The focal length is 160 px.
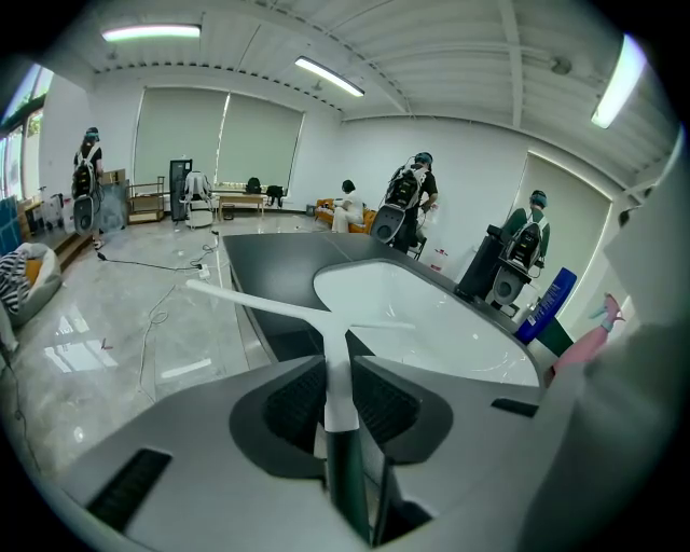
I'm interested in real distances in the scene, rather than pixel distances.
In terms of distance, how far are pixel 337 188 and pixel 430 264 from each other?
3.169m

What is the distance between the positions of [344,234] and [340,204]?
346.1 centimetres

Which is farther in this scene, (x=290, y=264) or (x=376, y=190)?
(x=376, y=190)

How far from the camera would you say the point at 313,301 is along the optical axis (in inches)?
8.52

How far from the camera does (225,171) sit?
279.4 cm

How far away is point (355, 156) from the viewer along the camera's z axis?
139.51 inches

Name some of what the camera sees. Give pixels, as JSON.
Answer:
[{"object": "handle", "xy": [336, 395]}, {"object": "squeegee blade", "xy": [270, 307]}]

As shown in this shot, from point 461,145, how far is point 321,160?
344.9cm

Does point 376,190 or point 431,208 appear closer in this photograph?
point 431,208

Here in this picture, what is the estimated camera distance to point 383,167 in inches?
121.52

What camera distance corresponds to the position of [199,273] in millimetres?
1293

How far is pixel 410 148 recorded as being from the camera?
257.6 centimetres

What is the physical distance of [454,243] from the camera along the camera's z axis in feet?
7.910

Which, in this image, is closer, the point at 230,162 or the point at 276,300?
the point at 276,300

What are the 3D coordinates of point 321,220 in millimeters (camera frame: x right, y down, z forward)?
(-587, -1515, 4284)

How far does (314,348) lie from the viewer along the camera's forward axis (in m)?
0.154

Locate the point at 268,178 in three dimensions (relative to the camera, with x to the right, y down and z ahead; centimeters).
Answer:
(-187.2, -246.4, 354.3)

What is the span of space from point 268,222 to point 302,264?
3374 millimetres
